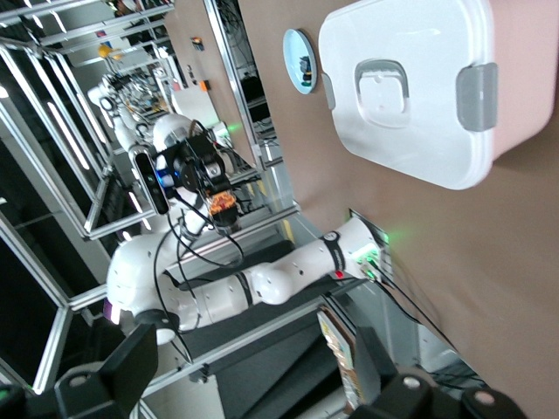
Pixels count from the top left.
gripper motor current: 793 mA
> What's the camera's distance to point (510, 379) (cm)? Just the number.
70.1
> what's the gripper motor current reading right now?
The gripper motor current reads 793 mA.
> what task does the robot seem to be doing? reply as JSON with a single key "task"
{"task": "tabletop manipulation with a lidded bin"}
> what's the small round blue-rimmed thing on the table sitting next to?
the pink bin with the white lid
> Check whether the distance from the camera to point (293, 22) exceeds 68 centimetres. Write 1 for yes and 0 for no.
1
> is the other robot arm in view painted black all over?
No, it's mostly white.
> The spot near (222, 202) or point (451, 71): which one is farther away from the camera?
spot near (222, 202)
